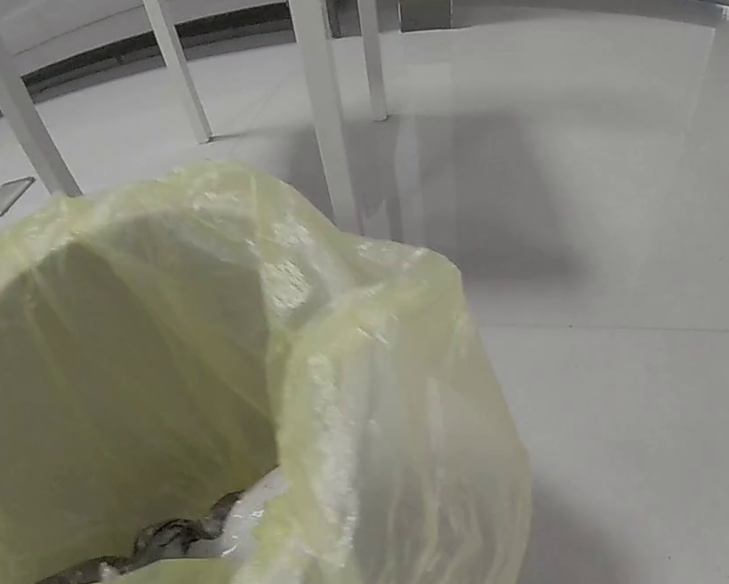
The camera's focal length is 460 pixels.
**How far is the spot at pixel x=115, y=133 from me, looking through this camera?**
About 100.5 cm.

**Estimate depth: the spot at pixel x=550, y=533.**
About 29.6 cm.

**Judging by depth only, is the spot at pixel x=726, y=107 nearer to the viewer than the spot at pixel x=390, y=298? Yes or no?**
No.

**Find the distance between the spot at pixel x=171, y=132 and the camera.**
About 93.4 cm.

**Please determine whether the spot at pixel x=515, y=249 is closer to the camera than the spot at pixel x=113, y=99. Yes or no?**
Yes.

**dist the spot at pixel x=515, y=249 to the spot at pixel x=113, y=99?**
About 123.8 cm.

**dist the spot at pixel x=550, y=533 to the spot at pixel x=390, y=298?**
About 27.1 cm.

